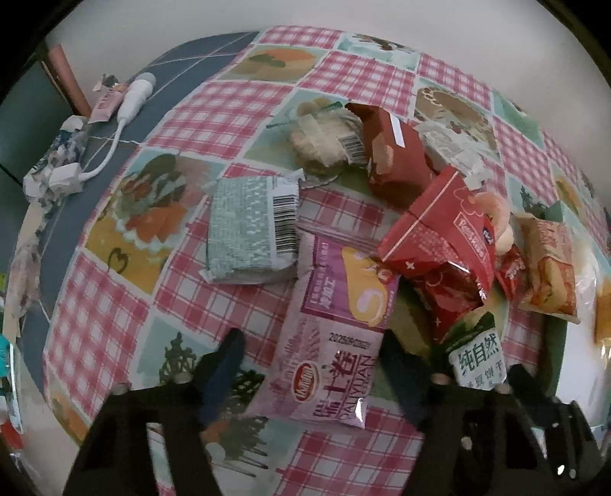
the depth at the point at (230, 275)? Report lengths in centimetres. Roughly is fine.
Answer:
Approximately 12 centimetres
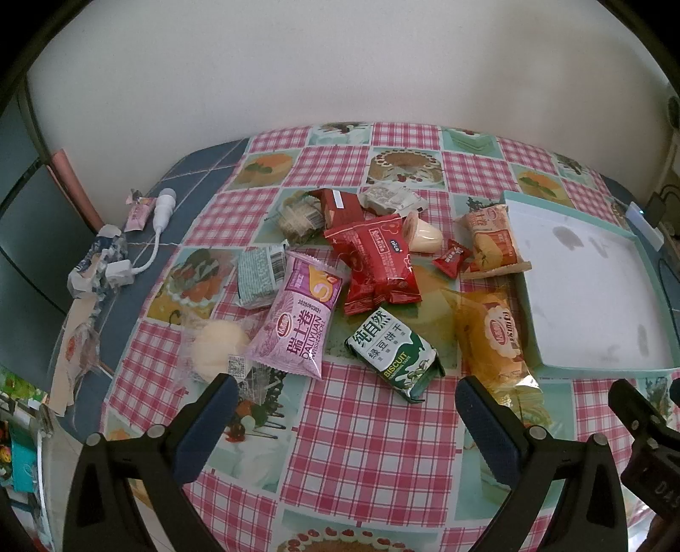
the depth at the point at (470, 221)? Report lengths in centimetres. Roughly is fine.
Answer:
Approximately 25 centimetres
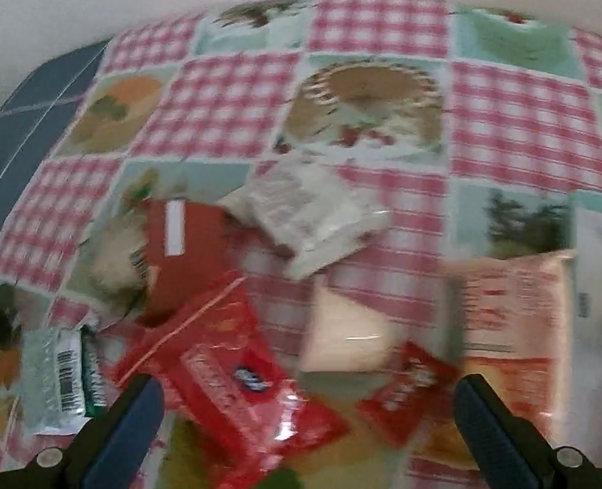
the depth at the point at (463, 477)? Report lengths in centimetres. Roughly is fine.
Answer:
Approximately 14 centimetres
